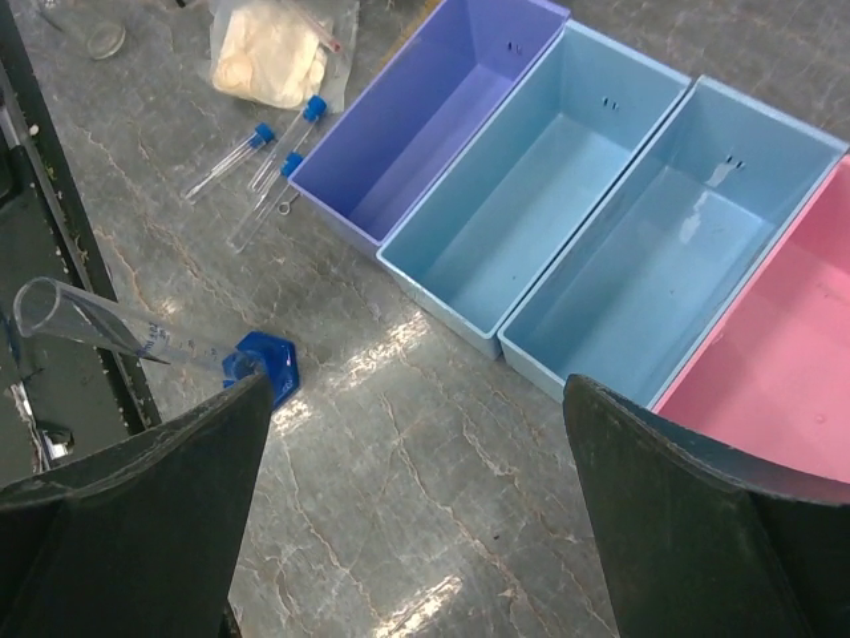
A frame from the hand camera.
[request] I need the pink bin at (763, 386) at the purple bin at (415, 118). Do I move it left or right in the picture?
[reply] Left
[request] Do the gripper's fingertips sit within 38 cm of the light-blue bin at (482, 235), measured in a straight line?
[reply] Yes
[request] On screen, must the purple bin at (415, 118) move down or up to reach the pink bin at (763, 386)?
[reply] Down
